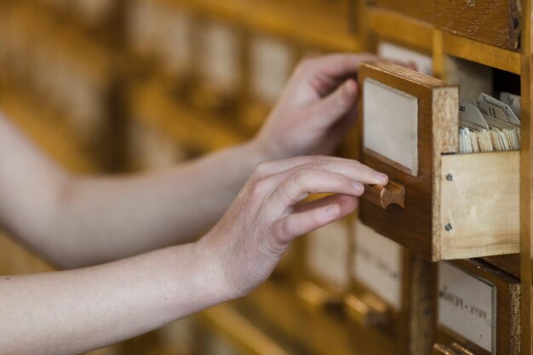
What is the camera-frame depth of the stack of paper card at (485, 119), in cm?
116.6
